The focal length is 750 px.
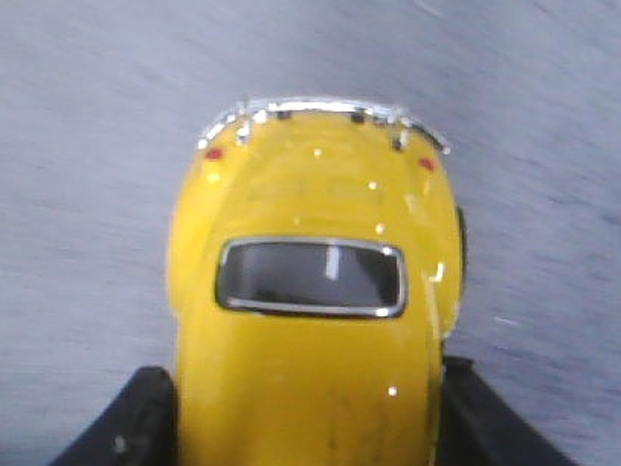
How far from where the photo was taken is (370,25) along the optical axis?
12.12 inches

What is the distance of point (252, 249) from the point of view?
0.355 feet

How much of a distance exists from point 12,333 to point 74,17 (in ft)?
0.491

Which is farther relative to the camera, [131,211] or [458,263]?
[131,211]

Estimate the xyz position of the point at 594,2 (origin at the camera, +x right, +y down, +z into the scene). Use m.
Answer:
(0.104, -0.084, 0.280)

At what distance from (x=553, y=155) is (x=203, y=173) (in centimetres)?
18.5

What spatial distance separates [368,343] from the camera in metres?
0.104

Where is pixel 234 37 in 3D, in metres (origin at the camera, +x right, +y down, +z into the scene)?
(-0.033, -0.084, 0.327)

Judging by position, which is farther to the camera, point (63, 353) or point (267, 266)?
point (63, 353)

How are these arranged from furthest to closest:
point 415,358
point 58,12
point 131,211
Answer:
point 58,12 → point 131,211 → point 415,358

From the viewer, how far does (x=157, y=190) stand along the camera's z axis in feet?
1.086

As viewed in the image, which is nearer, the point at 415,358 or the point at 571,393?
the point at 415,358

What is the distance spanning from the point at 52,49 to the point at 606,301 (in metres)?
0.267

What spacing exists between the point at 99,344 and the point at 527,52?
0.703ft

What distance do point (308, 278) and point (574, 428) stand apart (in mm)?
192

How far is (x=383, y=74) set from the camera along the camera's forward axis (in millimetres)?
304

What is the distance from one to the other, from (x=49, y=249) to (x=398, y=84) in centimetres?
17.4

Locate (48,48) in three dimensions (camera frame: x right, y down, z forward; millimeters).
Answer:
(-124, -87, 358)

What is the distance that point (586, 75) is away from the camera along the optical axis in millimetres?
277

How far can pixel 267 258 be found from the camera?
0.108 metres

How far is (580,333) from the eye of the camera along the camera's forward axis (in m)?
0.267

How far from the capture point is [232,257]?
0.108m

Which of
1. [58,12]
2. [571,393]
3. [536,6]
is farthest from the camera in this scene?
[58,12]
